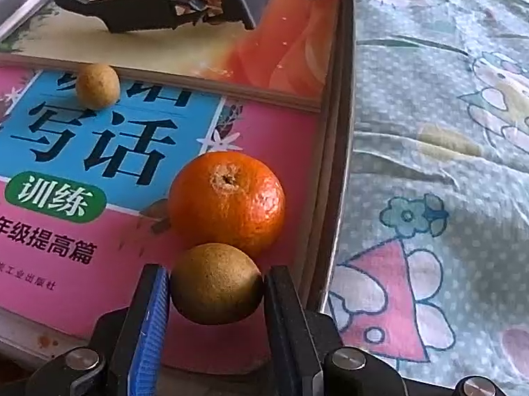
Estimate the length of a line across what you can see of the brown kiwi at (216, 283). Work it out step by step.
Physical size: about 2.4 cm
Opposite edges: (216, 243), (216, 325)
Apparent size = 325 - 243 = 82 px
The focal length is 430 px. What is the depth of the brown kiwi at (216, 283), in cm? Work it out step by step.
Distance = focal length * physical size / apparent size = 430 * 2.4 / 82 = 12.6 cm
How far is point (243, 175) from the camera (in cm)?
14.5
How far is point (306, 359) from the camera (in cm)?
7.9
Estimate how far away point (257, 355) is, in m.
0.129
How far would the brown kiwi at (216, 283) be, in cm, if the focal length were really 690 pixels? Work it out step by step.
Distance = focal length * physical size / apparent size = 690 * 2.4 / 82 = 20.2 cm
